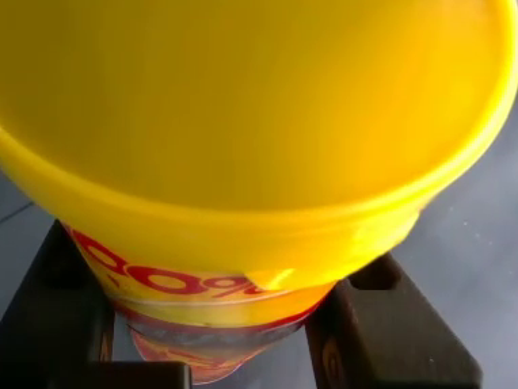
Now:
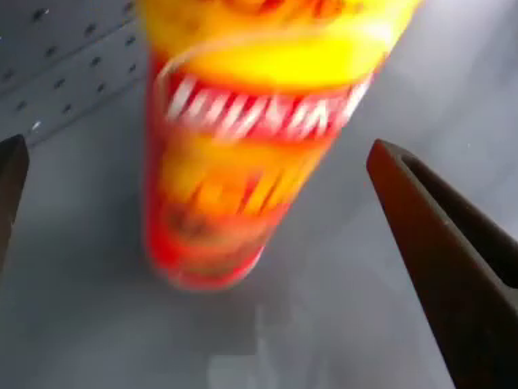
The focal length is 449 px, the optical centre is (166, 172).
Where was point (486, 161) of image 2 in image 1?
[486, 245]
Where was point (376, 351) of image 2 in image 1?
out of view
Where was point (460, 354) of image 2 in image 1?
on the gripper
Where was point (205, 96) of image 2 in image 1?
moved
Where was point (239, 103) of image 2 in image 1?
moved
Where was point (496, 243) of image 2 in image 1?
on the gripper
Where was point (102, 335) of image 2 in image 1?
out of view
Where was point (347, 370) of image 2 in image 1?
out of view
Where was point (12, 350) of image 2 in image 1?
out of view
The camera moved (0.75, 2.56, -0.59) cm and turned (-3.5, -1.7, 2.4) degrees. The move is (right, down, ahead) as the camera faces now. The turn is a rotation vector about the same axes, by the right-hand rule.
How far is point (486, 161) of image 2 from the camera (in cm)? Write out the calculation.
Same point in image 1: (486, 245)
Lens distortion: small
With the camera's turn undone = (486, 245) rotated by (3.5, 1.7, -2.4) degrees = (506, 204)
Parallax in y = 204 - 161 = 43 px
Pixels from centre = 204 - 172 = 32 px
Depth = (focal length · move down - pixels from centre · move ahead) / parallax = (449 · 2.56 - 32 · (-0.59)) / 43 = (1149.44 - (-18.88)) / 43 = 1168.32 / 43 = 27.2 cm
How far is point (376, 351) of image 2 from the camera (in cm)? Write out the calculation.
Same point in image 1: out of view, so can't triangulate
Estimated depth ≈ 21.3 cm
